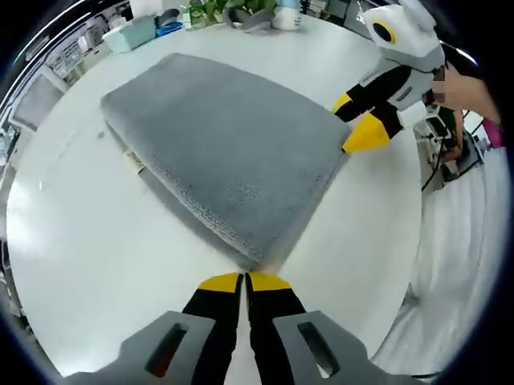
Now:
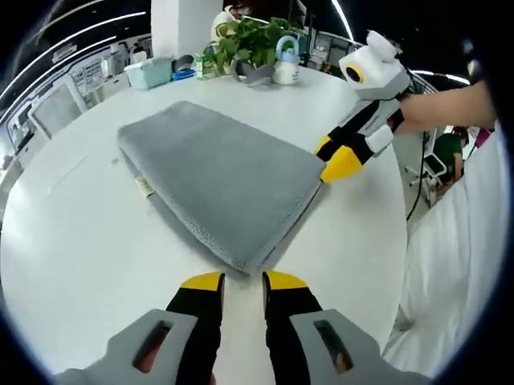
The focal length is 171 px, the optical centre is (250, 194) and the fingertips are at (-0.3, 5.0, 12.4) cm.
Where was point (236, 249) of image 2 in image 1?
[253, 236]
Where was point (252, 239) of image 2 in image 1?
[270, 220]
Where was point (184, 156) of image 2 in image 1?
[179, 119]
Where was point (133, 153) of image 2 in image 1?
[119, 122]
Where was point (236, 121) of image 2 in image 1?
[237, 69]
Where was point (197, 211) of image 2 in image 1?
[200, 191]
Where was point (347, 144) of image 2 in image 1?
[375, 114]
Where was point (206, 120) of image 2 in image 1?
[202, 72]
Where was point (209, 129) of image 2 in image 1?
[207, 82]
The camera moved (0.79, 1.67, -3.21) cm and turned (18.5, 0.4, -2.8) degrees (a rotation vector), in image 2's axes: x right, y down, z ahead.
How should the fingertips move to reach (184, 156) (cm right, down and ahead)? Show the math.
Same point in image 1: (179, 119)
Lens distortion: too large to triangulate
Estimated depth ≈ 20.8 cm
Right of the camera ≈ -8.6 cm
Down from the camera ≈ -5.1 cm
From the fingertips = (right, down, depth) - fingertips = (-8.6, -5.1, 20.8) - (-0.3, 5.0, 12.4) = (-8.3, -10.1, 8.4) cm
Is that point where the fingertips would close? no
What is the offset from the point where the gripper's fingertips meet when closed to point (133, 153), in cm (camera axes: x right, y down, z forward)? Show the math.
Same point in image 1: (119, 122)
Lens distortion: too large to triangulate
Estimated depth ≈ 20.8 cm
Right of the camera ≈ -17.6 cm
Down from the camera ≈ -6.2 cm
From the fingertips = (right, down, depth) - fingertips = (-17.6, -6.2, 20.8) - (-0.3, 5.0, 12.4) = (-17.3, -11.2, 8.4) cm
Is that point where the fingertips would close? no
